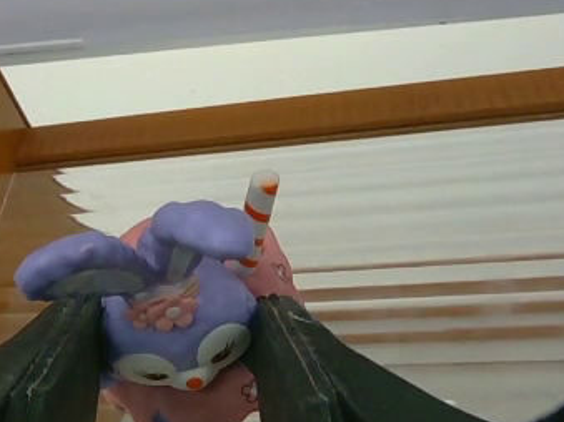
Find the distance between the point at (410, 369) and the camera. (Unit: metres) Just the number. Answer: 0.177
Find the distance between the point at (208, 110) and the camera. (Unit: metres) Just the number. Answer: 0.236
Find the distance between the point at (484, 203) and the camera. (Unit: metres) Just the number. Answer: 0.213
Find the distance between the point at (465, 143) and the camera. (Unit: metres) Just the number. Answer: 0.224
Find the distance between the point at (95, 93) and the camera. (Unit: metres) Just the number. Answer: 0.500
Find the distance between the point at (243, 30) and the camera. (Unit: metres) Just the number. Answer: 0.530
